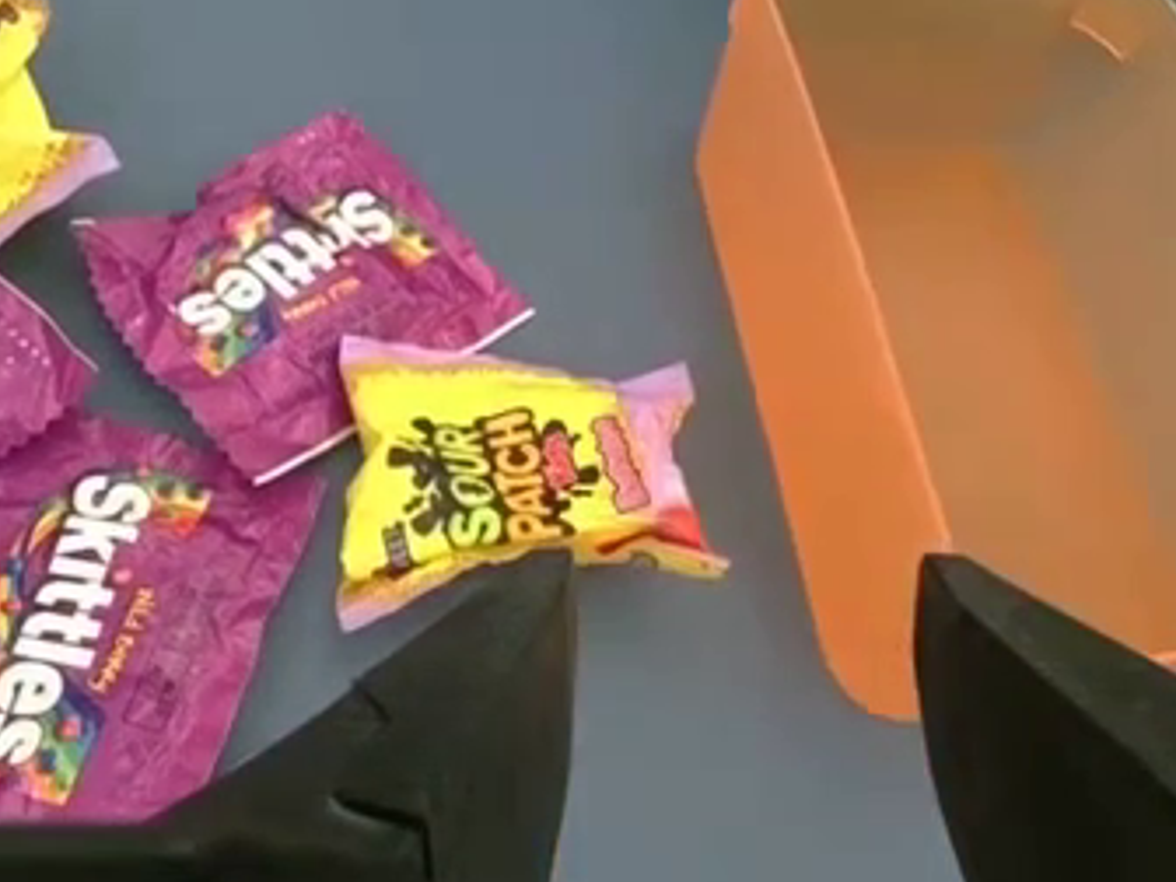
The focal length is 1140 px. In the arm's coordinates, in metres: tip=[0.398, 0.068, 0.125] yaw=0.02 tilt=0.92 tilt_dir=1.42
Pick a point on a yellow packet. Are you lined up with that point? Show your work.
Yellow packet: pixel (516, 477)
Going straight down, the gripper lands at: (551, 837)
Offset right in the picture: about -0.014 m
Offset up in the picture: about 0.064 m
Picture right, in the arm's axes = (cos(yaw), sin(yaw)) = (cos(0.02), sin(0.02)) = (1.000, 0.020)
Picture up, in the arm's axes = (-sin(yaw), cos(yaw)) = (-0.020, 1.000)
Move = offset right * picture right + offset up * picture up = -0.014 * (1.000, 0.020) + 0.064 * (-0.020, 1.000) = (-0.015, 0.064) m
Goal = tip + move = (0.398, 0.068) + (-0.015, 0.064) = (0.383, 0.132) m
Distance to move = sqrt((-0.015)^2 + 0.064^2) = 0.066 m
Lined up (within 0.02 m)? 0.066 >= 0.02, so no
